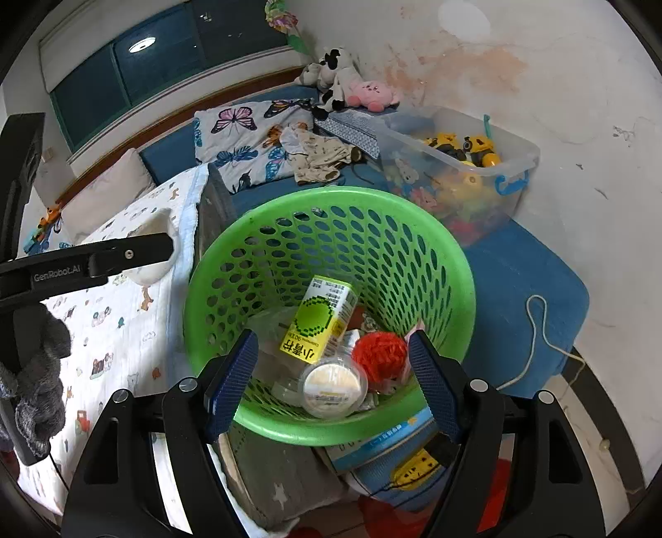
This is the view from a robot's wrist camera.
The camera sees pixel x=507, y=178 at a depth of 427 mm.
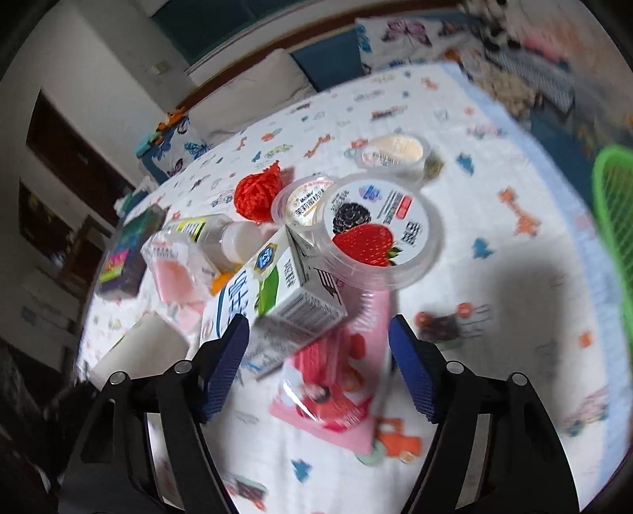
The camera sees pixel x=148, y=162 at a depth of 1293 mm.
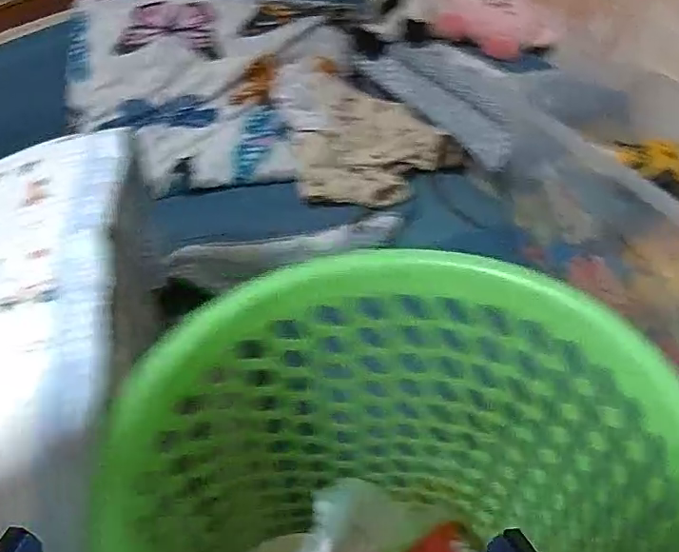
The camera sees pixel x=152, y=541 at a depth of 224 mm.
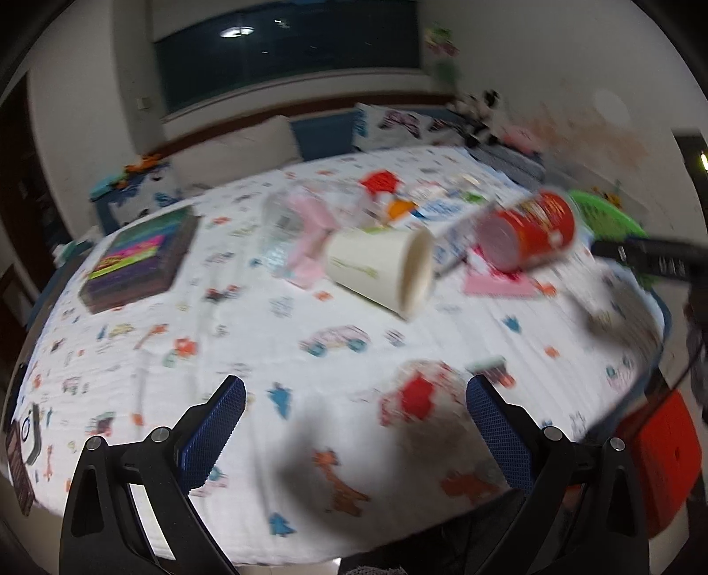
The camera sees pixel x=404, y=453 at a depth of 156 mm.
